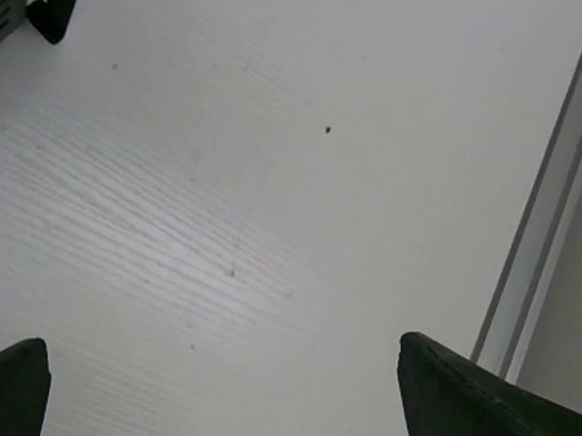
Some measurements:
Out of the spot at pixel x=307, y=235 and the spot at pixel x=475, y=178, the one further from the camera is the spot at pixel x=475, y=178.
The camera is separated from the spot at pixel x=353, y=386 by 0.363 meters.
The camera sees the spot at pixel x=86, y=247 at a depth of 0.297 meters.
